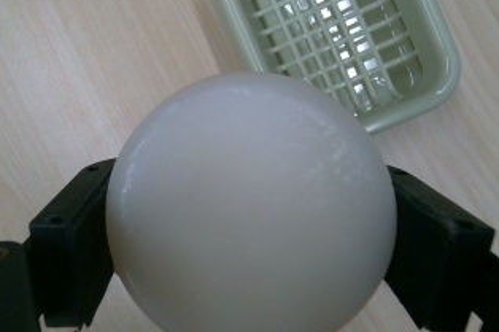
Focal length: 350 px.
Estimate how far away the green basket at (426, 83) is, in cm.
14.8
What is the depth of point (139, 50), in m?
0.19
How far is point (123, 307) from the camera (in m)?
0.20
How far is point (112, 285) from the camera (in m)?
0.20
